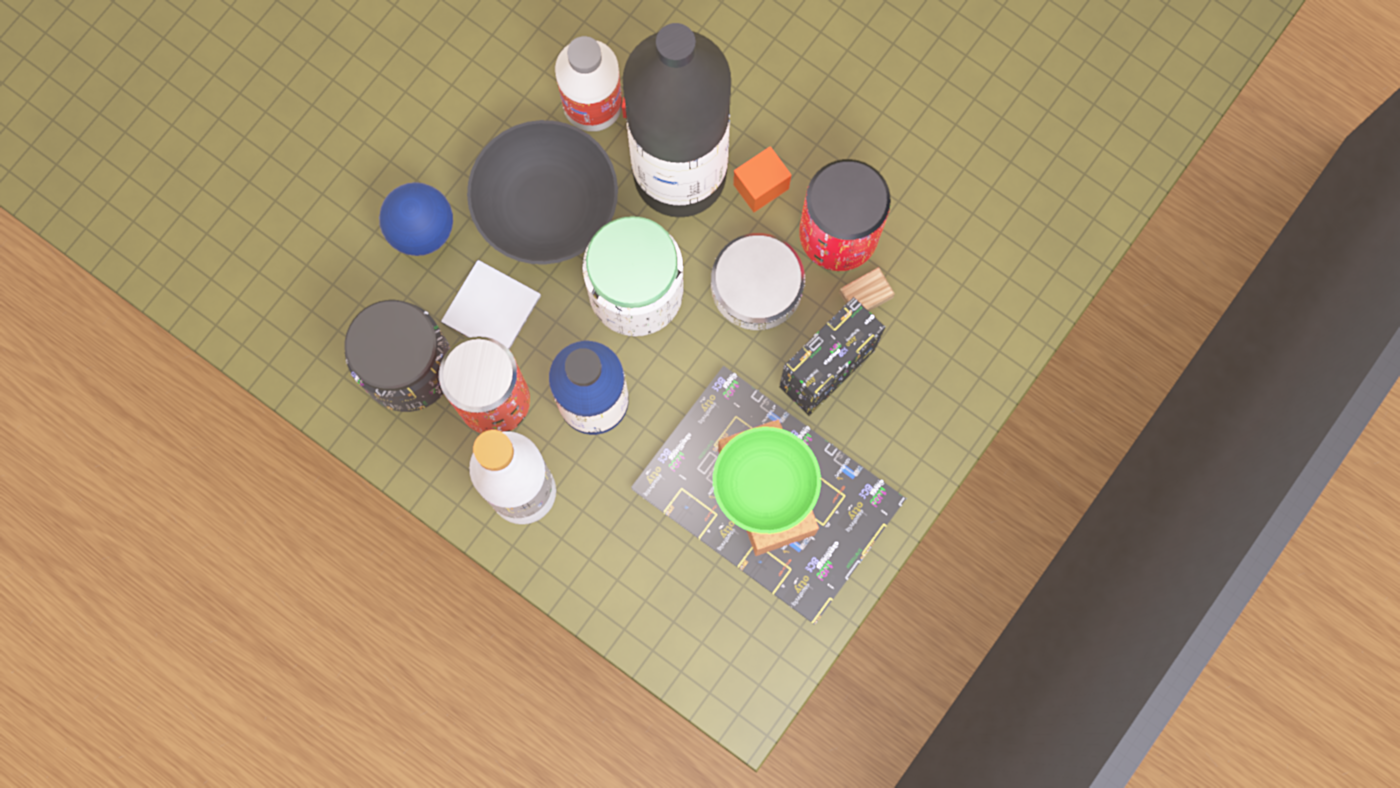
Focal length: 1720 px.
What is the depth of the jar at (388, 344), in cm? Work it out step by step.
Actual span ≈ 10.7 cm
Endpoints: (358, 313), (440, 396)
Span in pixels = √((440 - 358)² + (396 - 313)²) = 117 px
Distance from the camera = focal length × actual span / span in pixels = 1720 × 10.7 / 117 = 157.3 cm
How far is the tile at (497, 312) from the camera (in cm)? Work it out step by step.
Actual span ≈ 6.7 cm
Endpoints: (459, 291), (522, 326)
Span in pixels = √((522 - 459)² + (326 - 291)²) = 72 px
Distance from the camera = focal length × actual span / span in pixels = 1720 × 6.7 / 72 = 160.1 cm
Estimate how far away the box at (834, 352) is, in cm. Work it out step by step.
Actual span ≈ 10.8 cm
Endpoints: (789, 397), (872, 315)
Span in pixels = √((872 - 789)² + (397 - 315)²) = 117 px
Distance from the camera = focal length × actual span / span in pixels = 1720 × 10.8 / 117 = 158.8 cm
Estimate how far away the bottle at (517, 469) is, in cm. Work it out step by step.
Actual span ≈ 5.9 cm
Endpoints: (485, 499), (538, 451)
Span in pixels = √((538 - 485)² + (499 - 451)²) = 72 px
Distance from the camera = focal length × actual span / span in pixels = 1720 × 5.9 / 72 = 140.9 cm
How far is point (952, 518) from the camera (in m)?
2.32
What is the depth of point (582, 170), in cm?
160.7
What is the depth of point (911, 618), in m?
2.29
